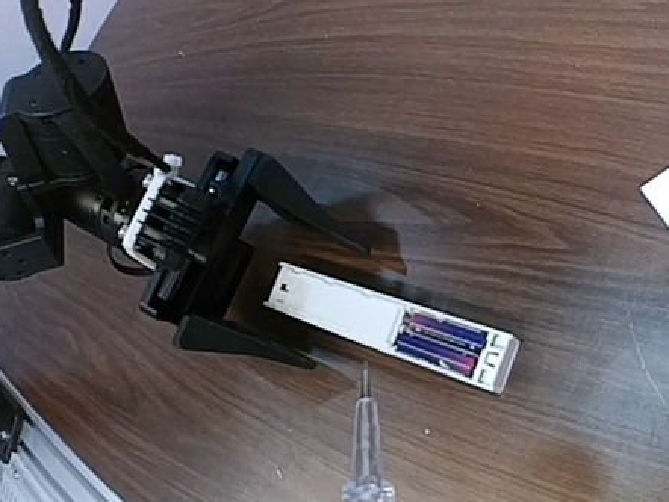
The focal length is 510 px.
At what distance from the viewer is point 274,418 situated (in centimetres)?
31.1

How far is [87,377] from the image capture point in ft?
1.396

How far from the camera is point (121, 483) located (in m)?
0.364

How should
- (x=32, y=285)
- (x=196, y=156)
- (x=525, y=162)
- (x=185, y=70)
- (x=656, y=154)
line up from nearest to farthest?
(x=656, y=154) < (x=525, y=162) < (x=196, y=156) < (x=185, y=70) < (x=32, y=285)

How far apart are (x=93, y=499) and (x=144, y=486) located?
0.251 ft

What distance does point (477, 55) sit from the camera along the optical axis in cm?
32.5

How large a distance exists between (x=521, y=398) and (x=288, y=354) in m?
0.128

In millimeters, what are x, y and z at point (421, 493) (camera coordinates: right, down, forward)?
(46, 129, 250)

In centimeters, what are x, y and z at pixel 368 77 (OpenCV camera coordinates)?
(2.4, -12.8, 36.6)

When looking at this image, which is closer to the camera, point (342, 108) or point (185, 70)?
point (342, 108)

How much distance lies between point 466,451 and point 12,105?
11.89 inches

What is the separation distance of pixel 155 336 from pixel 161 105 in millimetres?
247

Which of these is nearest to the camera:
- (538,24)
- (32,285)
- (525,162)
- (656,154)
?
(656,154)

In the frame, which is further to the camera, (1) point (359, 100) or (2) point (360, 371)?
(1) point (359, 100)

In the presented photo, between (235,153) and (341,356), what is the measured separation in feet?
0.649

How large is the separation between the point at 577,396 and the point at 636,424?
34 mm

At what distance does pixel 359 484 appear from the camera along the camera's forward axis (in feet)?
0.342

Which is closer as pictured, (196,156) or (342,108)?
(342,108)

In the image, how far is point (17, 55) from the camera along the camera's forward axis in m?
0.635

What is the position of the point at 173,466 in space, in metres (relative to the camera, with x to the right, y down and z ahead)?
(-0.120, 0.156, 0.341)

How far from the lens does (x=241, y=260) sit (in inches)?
12.68

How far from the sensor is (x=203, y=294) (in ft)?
0.971

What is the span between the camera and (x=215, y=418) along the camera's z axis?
13.18 inches
